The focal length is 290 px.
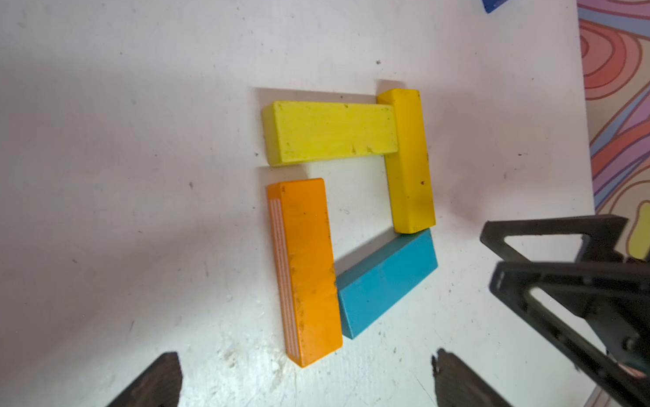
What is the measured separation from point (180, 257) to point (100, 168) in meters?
0.044

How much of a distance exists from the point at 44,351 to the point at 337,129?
0.487 feet

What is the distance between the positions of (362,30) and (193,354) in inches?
7.82

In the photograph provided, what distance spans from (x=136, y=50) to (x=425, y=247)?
0.192 m

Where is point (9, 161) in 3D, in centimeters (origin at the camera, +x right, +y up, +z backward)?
(-10.5, 1.3, -9.1)

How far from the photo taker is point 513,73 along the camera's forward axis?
13.26 inches

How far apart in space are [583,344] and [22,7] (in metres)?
0.244

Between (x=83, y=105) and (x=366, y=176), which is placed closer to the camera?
(x=83, y=105)

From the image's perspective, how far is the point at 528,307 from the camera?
0.462ft

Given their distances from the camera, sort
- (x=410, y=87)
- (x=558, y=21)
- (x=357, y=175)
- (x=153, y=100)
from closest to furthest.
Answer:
1. (x=153, y=100)
2. (x=357, y=175)
3. (x=410, y=87)
4. (x=558, y=21)

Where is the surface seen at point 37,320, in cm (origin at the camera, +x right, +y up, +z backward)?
(-9.8, -3.8, -9.4)

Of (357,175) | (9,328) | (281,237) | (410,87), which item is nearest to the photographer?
(9,328)

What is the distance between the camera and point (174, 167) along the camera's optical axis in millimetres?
122

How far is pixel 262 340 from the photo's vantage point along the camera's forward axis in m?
0.144

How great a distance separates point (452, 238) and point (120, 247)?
23.2 cm

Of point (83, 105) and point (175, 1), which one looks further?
point (175, 1)

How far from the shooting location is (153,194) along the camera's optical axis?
0.383 ft

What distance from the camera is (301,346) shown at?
14.3cm

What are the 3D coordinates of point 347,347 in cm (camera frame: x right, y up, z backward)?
(1.3, -8.0, -17.7)

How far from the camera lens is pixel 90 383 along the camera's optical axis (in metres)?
0.102

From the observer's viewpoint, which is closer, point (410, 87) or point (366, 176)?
point (366, 176)

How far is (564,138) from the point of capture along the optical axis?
0.429 m

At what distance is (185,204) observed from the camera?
12.4 cm
